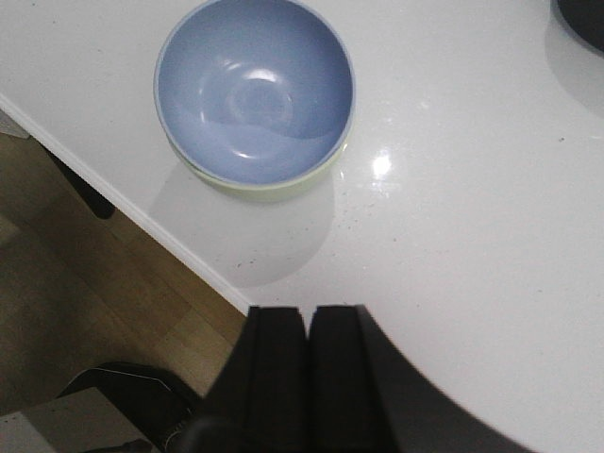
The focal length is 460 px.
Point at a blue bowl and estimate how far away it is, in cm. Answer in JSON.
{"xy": [255, 90], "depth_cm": 36.8}
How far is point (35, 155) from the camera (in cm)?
126.6
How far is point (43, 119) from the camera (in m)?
0.396
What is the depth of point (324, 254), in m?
0.341
